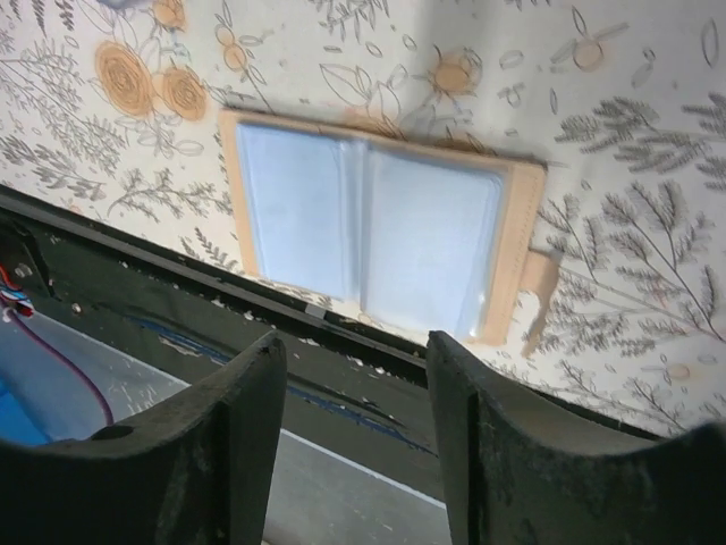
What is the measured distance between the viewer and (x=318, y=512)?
1.593 ft

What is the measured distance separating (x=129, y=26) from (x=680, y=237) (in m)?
0.27

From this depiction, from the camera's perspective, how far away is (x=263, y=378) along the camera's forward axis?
11.2 cm

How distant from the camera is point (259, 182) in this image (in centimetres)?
25.1

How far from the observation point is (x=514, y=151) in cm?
19.9

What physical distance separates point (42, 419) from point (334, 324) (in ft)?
2.12

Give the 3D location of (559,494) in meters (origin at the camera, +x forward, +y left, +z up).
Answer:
(0.051, -0.021, -0.023)

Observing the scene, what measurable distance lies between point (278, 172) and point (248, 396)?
0.532 feet

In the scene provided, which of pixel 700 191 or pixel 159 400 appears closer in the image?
pixel 700 191

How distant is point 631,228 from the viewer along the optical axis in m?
0.20

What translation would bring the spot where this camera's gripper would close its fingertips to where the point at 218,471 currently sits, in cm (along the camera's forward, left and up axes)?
(-7.1, 2.1, -1.2)

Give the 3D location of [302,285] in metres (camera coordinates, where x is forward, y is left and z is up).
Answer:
(0.289, 0.036, -0.008)

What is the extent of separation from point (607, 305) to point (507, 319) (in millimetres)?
45

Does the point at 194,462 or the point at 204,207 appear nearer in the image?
the point at 194,462

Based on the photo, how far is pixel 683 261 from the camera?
0.20 metres

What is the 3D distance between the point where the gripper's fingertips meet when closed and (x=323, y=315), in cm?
16.5

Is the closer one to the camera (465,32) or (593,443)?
(593,443)

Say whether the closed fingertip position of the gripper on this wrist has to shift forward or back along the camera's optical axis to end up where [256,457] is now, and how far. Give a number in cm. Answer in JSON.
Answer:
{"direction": "back", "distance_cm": 4.4}

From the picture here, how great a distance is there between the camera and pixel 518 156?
7.85 inches

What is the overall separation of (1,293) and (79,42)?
0.37m

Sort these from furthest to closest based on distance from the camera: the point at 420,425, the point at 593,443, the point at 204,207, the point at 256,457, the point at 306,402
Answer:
the point at 306,402, the point at 420,425, the point at 204,207, the point at 256,457, the point at 593,443

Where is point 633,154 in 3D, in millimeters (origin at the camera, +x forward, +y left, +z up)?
(181, -100, 43)

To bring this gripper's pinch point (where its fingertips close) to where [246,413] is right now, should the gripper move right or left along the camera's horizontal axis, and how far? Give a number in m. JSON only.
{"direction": "left", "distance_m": 0.021}

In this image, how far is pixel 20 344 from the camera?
1.886 ft

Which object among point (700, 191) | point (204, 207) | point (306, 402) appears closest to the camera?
point (700, 191)

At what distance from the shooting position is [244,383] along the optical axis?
0.323 feet

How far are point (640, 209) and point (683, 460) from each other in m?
0.18
